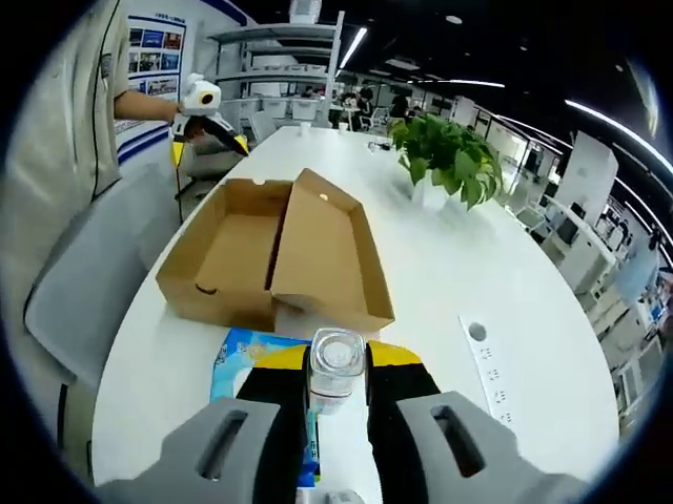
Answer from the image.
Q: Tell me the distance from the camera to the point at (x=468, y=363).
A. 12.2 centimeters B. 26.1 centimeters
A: B. 26.1 centimeters
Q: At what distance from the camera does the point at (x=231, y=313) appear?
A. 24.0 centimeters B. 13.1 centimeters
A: A. 24.0 centimeters
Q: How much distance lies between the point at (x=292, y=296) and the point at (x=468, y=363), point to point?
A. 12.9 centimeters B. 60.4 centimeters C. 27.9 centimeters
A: C. 27.9 centimeters
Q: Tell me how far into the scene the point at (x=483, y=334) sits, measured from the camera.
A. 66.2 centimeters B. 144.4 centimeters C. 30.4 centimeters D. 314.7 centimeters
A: C. 30.4 centimeters
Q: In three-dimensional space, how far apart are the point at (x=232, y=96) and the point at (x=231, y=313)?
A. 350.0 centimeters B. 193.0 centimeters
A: A. 350.0 centimeters
